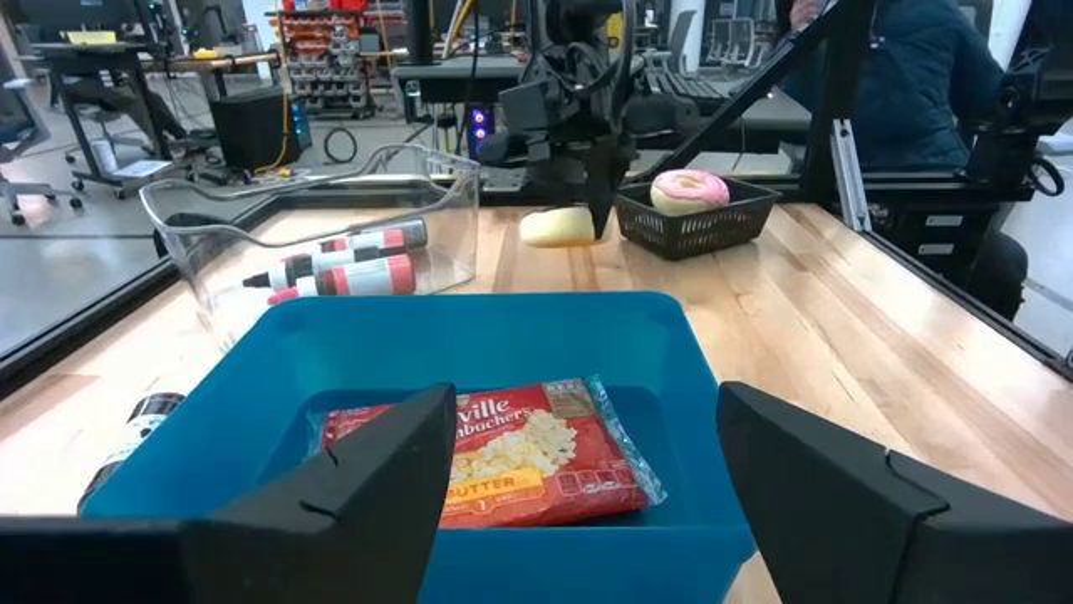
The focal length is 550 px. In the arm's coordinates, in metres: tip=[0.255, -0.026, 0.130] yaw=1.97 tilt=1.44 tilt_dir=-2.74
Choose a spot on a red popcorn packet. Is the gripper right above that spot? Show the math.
Red popcorn packet: pixel (487, 452)
Spot straight below the gripper: below the image
Offset right in the image ≈ -0.043 m
Offset up in the image ≈ 0.131 m
Image right, in the arm's axes = (cos(yaw), sin(yaw)) = (cos(1.97), sin(1.97)) = (-0.389, 0.921)
Image up, in the arm's axes = (-sin(yaw), cos(yaw)) = (-0.921, -0.389)
Move = offset right · image right + offset up · image up = -0.043 · (-0.389, 0.921) + 0.131 · (-0.921, -0.389) = (-0.104, -0.091) m
Target = tip + move = (0.255, -0.026) + (-0.104, -0.091) = (0.151, -0.117) m
Length of the move = √((-0.104)² + (-0.091)²) = 0.138 m
Lined up (within 0.02 m)? 0.138 ≥ 0.02, so no
